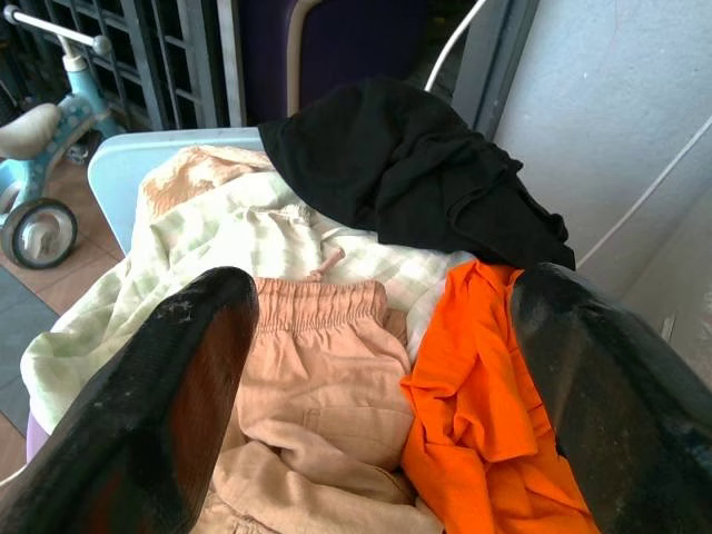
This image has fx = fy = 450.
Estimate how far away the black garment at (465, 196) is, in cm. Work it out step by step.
Real size ~ 23.9 cm
Endpoints: (295, 114), (563, 244)
Size in pixels = sqrt((563 - 295)**2 + (244 - 114)**2) = 298 px
Depth = focal length * real size / size in pixels = 450 * 23.9 / 298 = 36.1 cm
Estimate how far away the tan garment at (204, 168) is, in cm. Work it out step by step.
Real size ~ 9.8 cm
Endpoints: (140, 195), (249, 150)
Size in pixels = sqrt((249 - 140)**2 + (195 - 150)**2) = 118 px
Depth = focal length * real size / size in pixels = 450 * 9.8 / 118 = 37.4 cm
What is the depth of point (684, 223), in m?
0.739
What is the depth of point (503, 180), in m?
0.332
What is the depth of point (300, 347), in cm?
26.6
